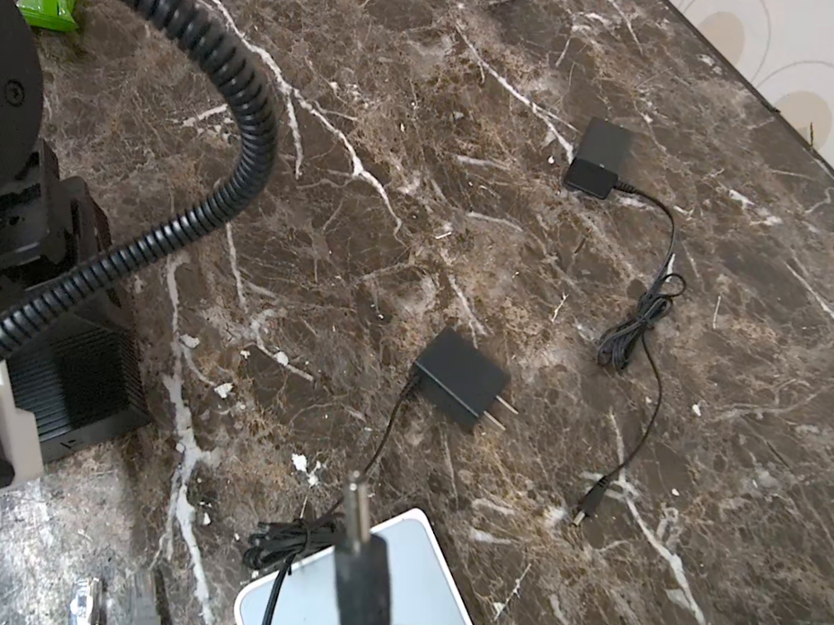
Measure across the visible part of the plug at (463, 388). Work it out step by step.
True size ≈ 4.0 cm
Edges: (444, 413), (487, 358)
Apparent size = √((487 − 444)² + (413 − 358)²) = 70 px
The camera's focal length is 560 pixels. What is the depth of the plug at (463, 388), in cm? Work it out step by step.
Depth = focal length × true size ÷ apparent size = 560 × 4.0 ÷ 70 = 32.0 cm
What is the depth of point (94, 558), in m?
0.29
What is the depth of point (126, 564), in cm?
28.9
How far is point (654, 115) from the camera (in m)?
0.48
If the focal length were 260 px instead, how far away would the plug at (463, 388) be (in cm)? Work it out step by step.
Depth = focal length × true size ÷ apparent size = 260 × 4.0 ÷ 70 = 14.9 cm
